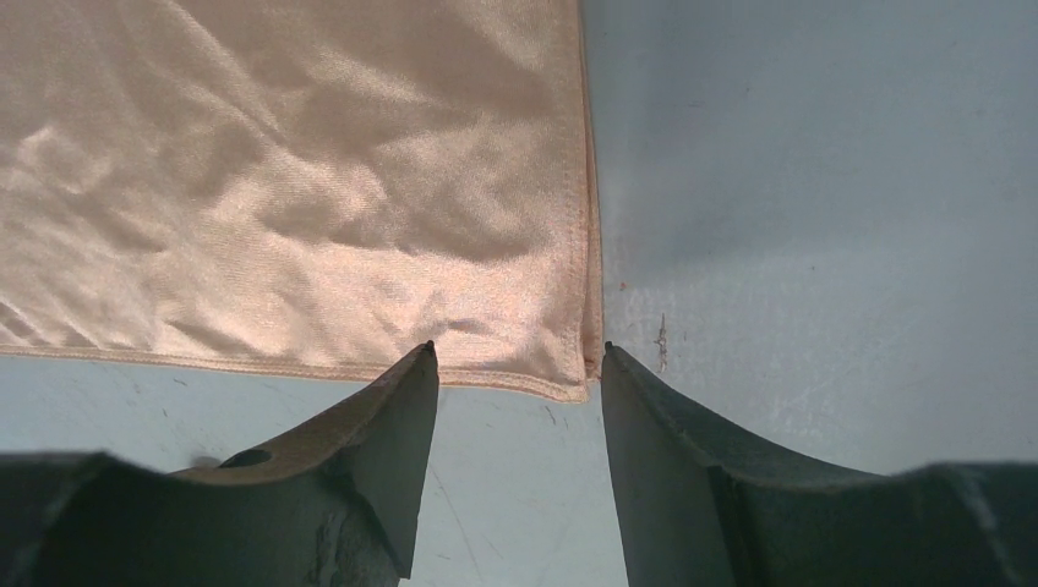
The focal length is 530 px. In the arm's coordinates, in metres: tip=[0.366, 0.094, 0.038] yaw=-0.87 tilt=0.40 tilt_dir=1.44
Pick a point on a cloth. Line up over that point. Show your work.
Cloth: at (296, 174)
Spot straight below the gripper: (540, 302)
Error right in the picture ≈ -0.078 m
Error up in the picture ≈ 0.036 m
Picture right, in the arm's axes = (cos(yaw), sin(yaw)) = (cos(-0.87), sin(-0.87)) = (0.645, -0.764)
Picture up, in the arm's axes = (-sin(yaw), cos(yaw)) = (0.764, 0.645)
Move = error right × picture right + error up × picture up = -0.078 × (0.645, -0.764) + 0.036 × (0.764, 0.645) = (-0.023, 0.083) m
Target = tip + move = (0.366, 0.094) + (-0.023, 0.083) = (0.343, 0.177) m
Distance to move = √((-0.023)² + 0.083²) = 0.086 m
Lined up before moving (within 0.02 m)? 0.086 ≥ 0.02, so no
